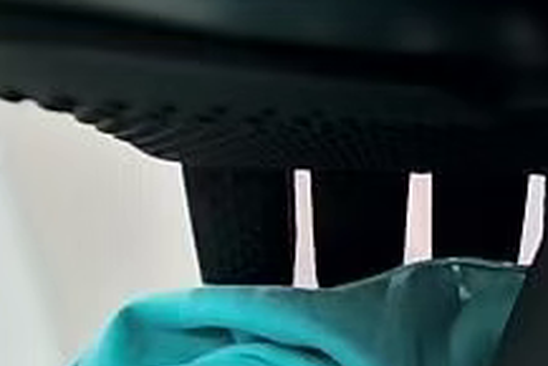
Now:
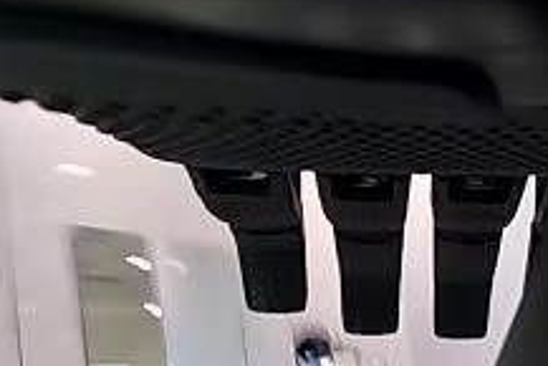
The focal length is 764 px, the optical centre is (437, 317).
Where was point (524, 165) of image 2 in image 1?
on the gripper
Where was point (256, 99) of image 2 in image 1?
on the gripper
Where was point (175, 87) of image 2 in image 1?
on the gripper
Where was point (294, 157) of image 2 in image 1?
on the gripper
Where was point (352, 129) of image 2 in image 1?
on the gripper
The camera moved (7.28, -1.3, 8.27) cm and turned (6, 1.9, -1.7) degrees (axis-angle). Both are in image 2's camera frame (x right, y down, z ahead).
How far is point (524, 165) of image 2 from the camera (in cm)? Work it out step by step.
In image 1: it moves with the camera, so can't triangulate
Depth ~ 8.6 cm
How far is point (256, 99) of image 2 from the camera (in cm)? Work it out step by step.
In image 1: it moves with the camera, so can't triangulate
Depth ~ 7.0 cm
